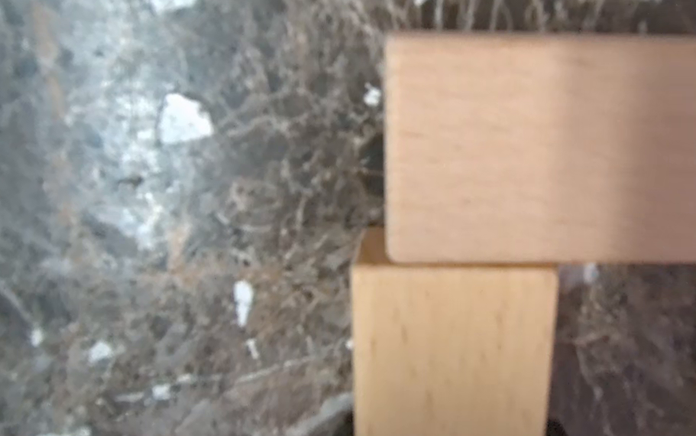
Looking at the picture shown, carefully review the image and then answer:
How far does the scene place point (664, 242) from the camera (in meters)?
0.064

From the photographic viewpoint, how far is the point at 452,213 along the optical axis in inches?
2.64

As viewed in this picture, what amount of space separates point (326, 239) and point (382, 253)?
0.015m

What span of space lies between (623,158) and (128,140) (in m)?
0.073

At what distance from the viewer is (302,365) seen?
0.099 metres

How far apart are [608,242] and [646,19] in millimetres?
33

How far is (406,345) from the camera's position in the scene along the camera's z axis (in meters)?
0.076

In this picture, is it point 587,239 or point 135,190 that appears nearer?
point 587,239

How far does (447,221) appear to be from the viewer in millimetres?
68

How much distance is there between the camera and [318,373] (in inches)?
3.89

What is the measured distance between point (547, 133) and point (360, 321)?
1.42 inches

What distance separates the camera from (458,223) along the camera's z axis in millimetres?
68

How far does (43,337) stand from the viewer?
0.334 ft

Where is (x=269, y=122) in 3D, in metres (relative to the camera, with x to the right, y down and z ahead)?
(-0.012, -0.014, 0.083)

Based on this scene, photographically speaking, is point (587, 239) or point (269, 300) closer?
point (587, 239)

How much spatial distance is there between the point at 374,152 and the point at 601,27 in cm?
4.0

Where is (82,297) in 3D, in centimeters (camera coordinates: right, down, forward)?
(-4.3, 1.2, 9.8)

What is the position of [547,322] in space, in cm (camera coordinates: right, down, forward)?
(2.9, 1.4, 7.2)

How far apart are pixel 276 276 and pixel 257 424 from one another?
0.095ft

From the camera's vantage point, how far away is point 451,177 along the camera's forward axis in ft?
0.214

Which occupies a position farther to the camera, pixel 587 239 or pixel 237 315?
pixel 237 315
